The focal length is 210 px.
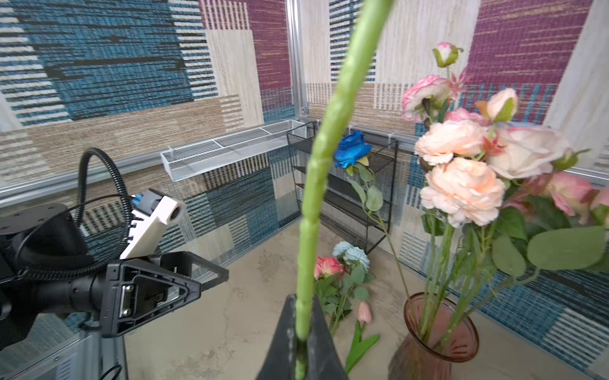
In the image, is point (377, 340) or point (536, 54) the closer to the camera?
point (536, 54)

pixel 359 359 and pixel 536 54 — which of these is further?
pixel 359 359

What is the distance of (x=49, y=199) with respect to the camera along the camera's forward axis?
47.2cm

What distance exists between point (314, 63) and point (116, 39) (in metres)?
0.51

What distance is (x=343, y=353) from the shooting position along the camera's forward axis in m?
0.50

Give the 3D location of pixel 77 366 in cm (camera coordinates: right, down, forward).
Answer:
(-54.5, 40.6, 52.1)

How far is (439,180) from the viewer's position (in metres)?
0.25

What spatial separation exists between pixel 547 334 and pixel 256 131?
88.6 centimetres

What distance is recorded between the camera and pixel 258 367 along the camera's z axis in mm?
488

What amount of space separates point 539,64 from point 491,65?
0.06m

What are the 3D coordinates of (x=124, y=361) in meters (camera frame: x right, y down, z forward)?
(-0.435, 0.397, 0.525)

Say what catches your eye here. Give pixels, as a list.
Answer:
- pink glass vase (433, 339)

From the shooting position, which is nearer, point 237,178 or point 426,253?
point 426,253

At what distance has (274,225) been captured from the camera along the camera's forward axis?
0.95 metres

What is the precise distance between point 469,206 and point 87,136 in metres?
0.72

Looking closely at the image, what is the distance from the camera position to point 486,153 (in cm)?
23.6

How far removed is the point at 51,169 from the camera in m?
0.46

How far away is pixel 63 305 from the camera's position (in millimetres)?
248
